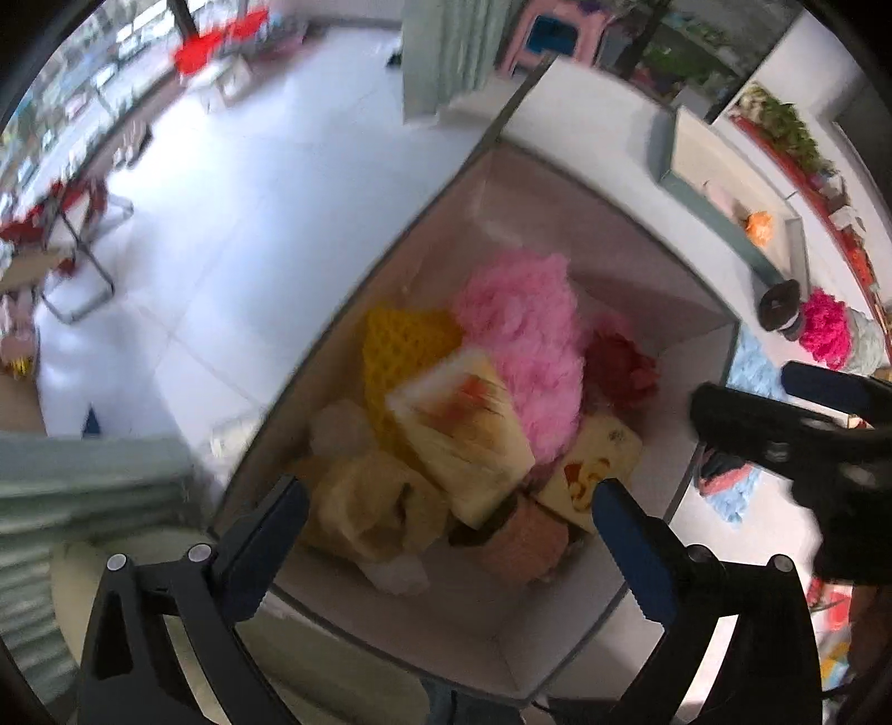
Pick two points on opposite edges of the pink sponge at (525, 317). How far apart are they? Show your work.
Actual size ~ 9.6 cm
Edges: (492, 262), (579, 406)
Size in pixels = sqrt((579 - 492)**2 + (406 - 262)**2) = 168 px
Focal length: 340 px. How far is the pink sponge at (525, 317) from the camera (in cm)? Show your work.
Distance from the camera = focal length * actual size / size in pixels = 340 * 9.6 / 168 = 19.4 cm
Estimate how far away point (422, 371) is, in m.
0.178
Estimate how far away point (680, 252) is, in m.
0.282
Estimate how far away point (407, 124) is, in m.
0.912
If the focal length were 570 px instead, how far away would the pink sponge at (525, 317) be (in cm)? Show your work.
Distance from the camera = focal length * actual size / size in pixels = 570 * 9.6 / 168 = 32.6 cm
